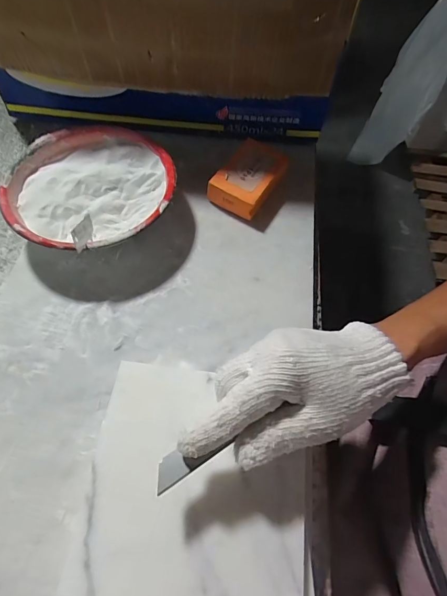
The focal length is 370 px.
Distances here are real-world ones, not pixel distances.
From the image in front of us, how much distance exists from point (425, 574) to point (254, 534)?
134 mm

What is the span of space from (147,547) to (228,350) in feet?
0.514

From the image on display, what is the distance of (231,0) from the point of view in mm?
319

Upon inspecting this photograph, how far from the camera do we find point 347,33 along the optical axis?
1.175 feet

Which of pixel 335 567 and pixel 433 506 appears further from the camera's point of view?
pixel 335 567

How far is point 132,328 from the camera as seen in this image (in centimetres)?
35.3

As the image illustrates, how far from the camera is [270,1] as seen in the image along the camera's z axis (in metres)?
0.314

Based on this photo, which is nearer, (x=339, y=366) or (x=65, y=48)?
(x=339, y=366)

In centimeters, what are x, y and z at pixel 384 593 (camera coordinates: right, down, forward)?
(12.9, 23.6, 30.4)

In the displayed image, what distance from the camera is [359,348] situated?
0.250m

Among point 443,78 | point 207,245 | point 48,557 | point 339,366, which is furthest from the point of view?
point 443,78

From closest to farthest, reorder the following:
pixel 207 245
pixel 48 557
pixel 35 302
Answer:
pixel 48 557, pixel 35 302, pixel 207 245

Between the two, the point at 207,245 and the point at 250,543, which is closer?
the point at 250,543

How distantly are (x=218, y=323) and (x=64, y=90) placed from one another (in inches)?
13.55

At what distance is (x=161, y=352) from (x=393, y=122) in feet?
4.093

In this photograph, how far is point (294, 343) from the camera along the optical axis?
247mm

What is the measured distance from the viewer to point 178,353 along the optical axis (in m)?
0.343

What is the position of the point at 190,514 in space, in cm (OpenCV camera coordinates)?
(-2.2, 14.7, 26.0)

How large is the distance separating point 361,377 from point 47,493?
247mm

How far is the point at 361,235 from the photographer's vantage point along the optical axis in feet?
4.458

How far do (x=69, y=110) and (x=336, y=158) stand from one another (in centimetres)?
124.9

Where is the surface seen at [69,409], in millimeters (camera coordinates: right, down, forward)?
(-129, 93, 319)

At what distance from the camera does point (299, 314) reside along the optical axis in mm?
367
